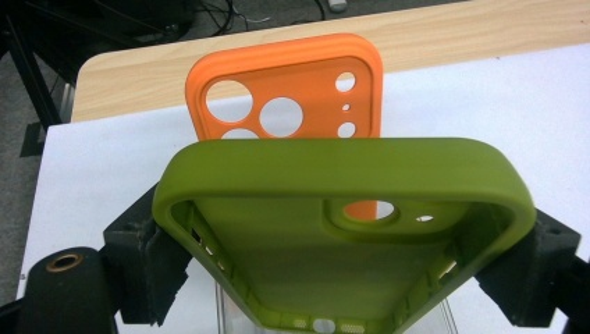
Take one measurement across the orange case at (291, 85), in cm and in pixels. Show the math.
Actual span ≈ 7.1 cm
Endpoints: (185, 87), (381, 85)
Span in the image = √((381 − 185)² + (87 − 85)²) = 196 px
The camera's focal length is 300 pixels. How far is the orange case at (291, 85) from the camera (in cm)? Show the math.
Distance = focal length × actual span / span in the image = 300 × 7.1 / 196 = 10.9 cm
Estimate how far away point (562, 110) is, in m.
0.25
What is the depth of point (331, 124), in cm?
12.0
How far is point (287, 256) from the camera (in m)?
0.09
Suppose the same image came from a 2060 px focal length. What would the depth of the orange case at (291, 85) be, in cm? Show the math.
Distance = focal length × actual span / span in the image = 2060 × 7.1 / 196 = 74.6 cm
